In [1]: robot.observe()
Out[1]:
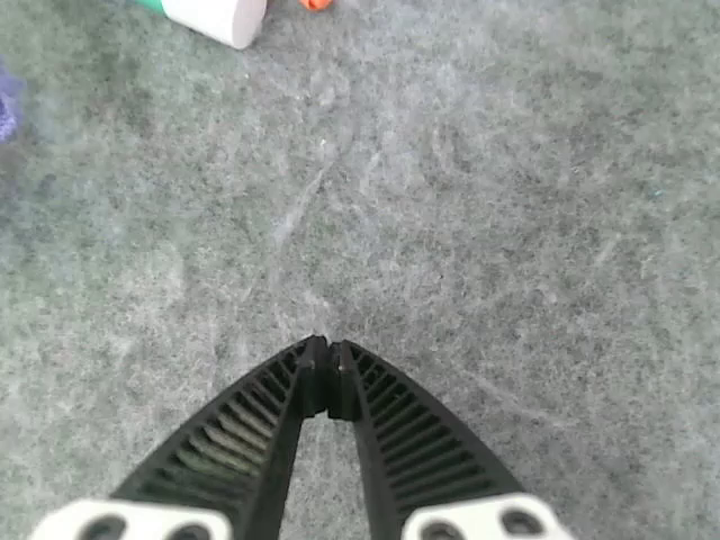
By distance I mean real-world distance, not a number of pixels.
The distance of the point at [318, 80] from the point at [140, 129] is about 5 cm.
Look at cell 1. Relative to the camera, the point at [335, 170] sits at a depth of 14 cm.
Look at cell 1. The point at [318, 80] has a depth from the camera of 15 cm.
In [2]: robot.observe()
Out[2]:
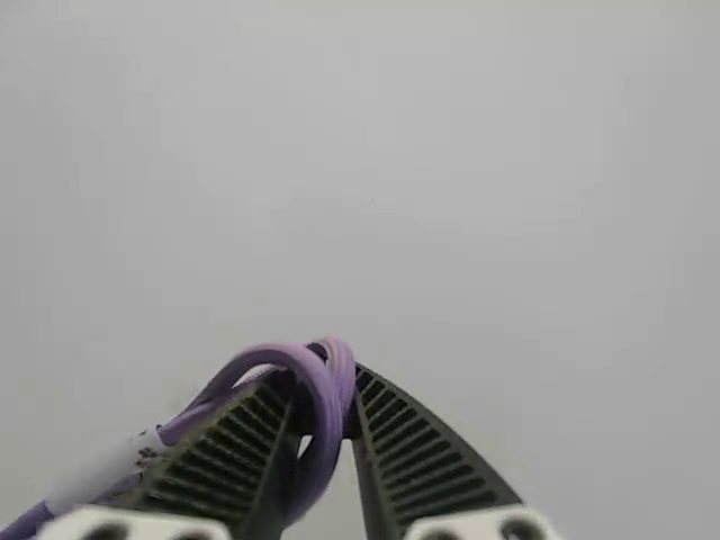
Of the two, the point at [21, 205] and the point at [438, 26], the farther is the point at [438, 26].
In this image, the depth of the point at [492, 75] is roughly 57 cm.
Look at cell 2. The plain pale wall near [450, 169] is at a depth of 54 cm.
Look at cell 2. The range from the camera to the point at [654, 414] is 53 cm.
